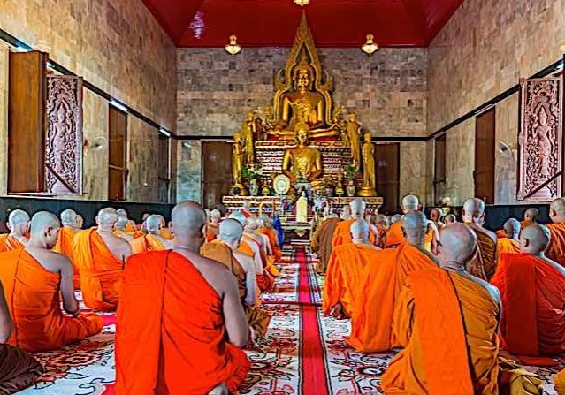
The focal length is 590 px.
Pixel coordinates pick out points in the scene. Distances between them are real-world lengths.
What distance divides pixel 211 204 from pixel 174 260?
643 inches

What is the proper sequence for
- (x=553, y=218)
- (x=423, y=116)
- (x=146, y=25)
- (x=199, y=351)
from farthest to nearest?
(x=423, y=116)
(x=146, y=25)
(x=553, y=218)
(x=199, y=351)

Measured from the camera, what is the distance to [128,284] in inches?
133

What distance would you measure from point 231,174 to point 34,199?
1060 centimetres

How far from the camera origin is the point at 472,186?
46.4 ft

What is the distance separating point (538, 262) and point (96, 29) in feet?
33.8

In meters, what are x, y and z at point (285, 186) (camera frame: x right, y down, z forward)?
(0.08, -0.34, 18.02)

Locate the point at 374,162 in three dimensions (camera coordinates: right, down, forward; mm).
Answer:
(2974, -1138, 19224)

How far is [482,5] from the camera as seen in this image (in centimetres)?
1373

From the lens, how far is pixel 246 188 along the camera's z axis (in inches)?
727

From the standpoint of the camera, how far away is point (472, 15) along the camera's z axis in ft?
47.6

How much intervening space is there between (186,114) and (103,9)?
7.25 meters

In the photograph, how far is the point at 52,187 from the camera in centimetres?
926

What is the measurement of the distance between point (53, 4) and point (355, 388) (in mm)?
8834

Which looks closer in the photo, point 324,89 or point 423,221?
point 423,221

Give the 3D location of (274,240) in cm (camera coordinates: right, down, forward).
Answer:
(-16, 89, 1218)

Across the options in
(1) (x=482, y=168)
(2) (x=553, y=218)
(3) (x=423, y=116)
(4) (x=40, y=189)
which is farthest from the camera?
(3) (x=423, y=116)

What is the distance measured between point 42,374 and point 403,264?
2.78m

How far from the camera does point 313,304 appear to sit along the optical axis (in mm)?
7242

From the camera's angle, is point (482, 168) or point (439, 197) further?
point (439, 197)

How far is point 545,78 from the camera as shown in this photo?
30.2 ft

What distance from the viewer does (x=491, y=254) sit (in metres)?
5.91

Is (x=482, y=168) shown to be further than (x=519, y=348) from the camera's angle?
Yes
